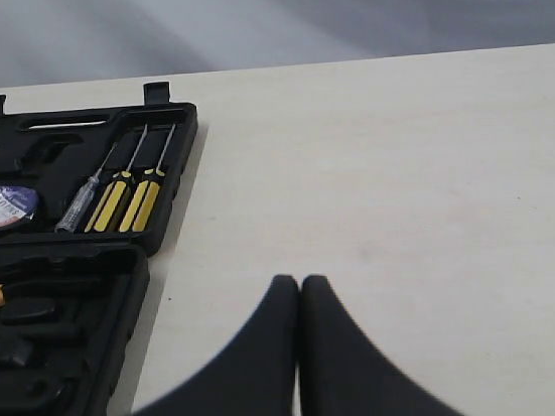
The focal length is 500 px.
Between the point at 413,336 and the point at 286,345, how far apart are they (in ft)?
0.787

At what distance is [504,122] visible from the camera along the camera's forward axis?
0.483m

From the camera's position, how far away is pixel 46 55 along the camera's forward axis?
2.920 ft

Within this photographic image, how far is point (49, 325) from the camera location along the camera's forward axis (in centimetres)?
31.1

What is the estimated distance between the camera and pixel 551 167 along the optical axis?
1.379 feet

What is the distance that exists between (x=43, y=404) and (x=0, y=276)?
0.393 feet

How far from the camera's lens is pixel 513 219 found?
37.5cm

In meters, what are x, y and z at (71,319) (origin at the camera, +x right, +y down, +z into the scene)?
(-0.130, 0.070, 0.321)

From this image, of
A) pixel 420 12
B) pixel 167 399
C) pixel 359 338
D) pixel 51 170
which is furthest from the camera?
pixel 420 12

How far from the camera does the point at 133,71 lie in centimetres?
90.3

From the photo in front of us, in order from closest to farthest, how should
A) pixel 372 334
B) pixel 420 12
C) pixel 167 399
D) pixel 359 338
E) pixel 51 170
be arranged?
pixel 167 399, pixel 359 338, pixel 372 334, pixel 51 170, pixel 420 12

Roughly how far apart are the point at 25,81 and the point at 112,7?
229 mm

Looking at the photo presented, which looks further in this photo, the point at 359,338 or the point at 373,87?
the point at 373,87

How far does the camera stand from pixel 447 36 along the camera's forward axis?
843 millimetres

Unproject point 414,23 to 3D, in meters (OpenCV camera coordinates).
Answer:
(0.234, -0.315, 0.835)

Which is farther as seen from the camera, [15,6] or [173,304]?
[15,6]

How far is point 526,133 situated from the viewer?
46.6 cm

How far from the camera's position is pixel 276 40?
0.867m

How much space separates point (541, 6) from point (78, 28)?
0.775m

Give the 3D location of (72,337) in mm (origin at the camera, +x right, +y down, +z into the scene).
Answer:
(-123, 77, 305)

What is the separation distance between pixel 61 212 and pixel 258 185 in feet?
0.521

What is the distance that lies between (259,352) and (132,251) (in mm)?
281

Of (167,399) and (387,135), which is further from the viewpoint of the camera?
(387,135)
